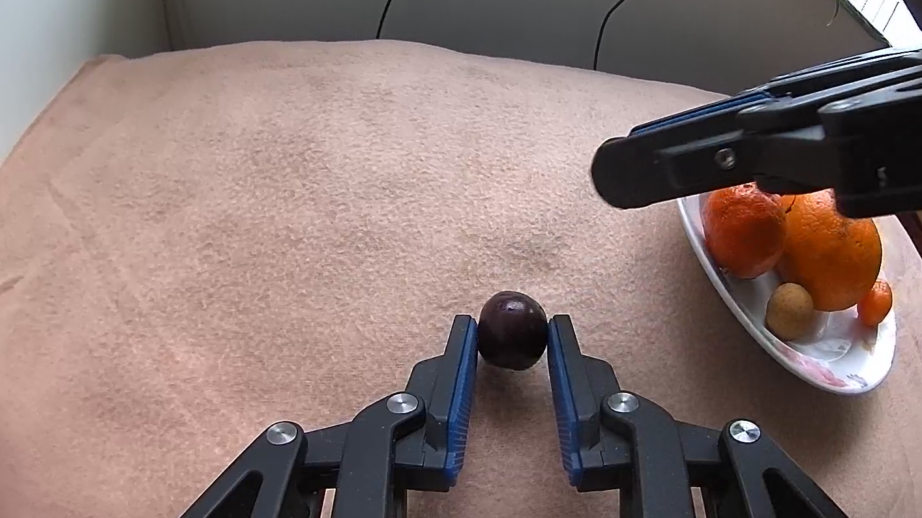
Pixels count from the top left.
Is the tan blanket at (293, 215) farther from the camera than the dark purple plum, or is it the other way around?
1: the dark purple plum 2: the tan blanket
2: the tan blanket
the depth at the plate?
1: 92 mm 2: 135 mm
2: 135 mm
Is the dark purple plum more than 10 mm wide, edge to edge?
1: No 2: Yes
2: Yes
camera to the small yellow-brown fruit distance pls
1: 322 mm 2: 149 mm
2: 149 mm
